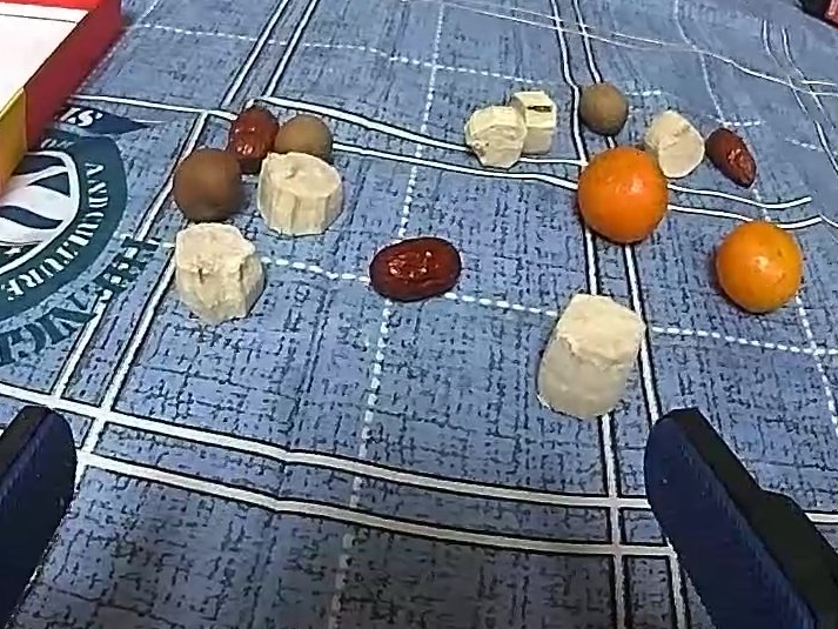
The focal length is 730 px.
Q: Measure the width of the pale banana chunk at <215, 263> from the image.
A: Looks like 2.7 centimetres.
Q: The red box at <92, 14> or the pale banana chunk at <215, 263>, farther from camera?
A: It would be the red box.
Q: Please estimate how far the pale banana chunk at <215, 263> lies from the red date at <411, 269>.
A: I get 6.0 centimetres.
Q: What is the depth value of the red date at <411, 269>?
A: 22.2 centimetres or so.
